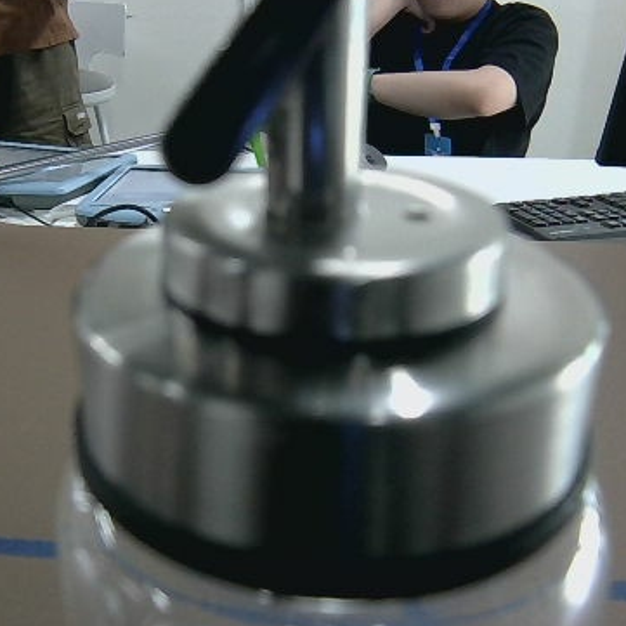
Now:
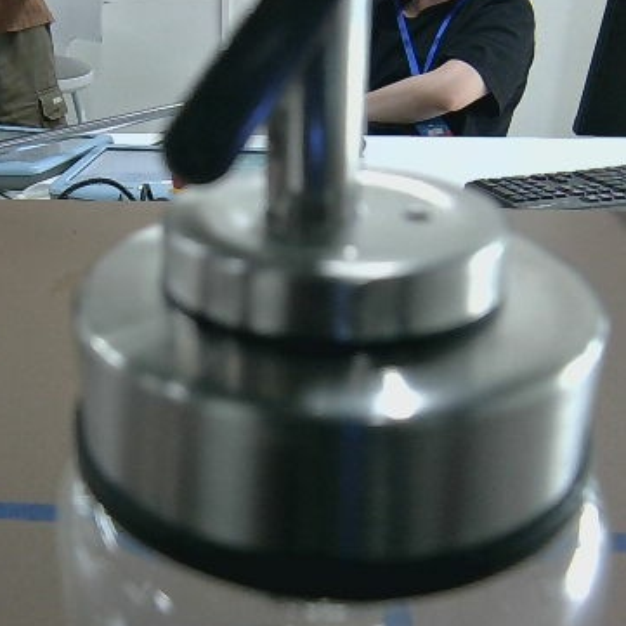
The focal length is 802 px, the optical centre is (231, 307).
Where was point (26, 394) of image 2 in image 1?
[60, 429]
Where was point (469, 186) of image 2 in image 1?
[490, 210]
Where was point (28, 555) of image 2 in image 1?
[65, 595]
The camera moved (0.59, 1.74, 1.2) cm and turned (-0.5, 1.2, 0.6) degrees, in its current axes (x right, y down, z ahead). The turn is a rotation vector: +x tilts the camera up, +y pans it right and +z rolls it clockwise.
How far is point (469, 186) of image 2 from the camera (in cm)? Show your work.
Same point in image 1: (490, 210)
Lens distortion: small
Corrected for the turn = (490, 210) rotated by (0.5, -1.2, -0.6) degrees = (471, 201)
Parallax in y = 201 - 186 = 15 px
Pixels from centre = 201 - 307 = -106 px
Depth = (focal length * move down - pixels from centre * move ahead) / parallax = (802 * 1.74 - (-106) * 1.2) / 15 = (1395.48 - (-127.2)) / 15 = 1522.68 / 15 = 101.5 cm
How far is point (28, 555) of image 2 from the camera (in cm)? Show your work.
Same point in image 1: (65, 595)
Lens distortion: small
Corrected for the turn = (65, 595) rotated by (0.5, -1.2, -0.6) degrees = (51, 590)
Parallax in y = 590 - 555 = 35 px
Pixels from centre = 590 - 307 = 283 px
Depth = (focal length * move down - pixels from centre * move ahead) / parallax = (802 * 1.74 - 283 * 1.2) / 35 = (1395.48 - 339.6) / 35 = 1055.88 / 35 = 30.2 cm
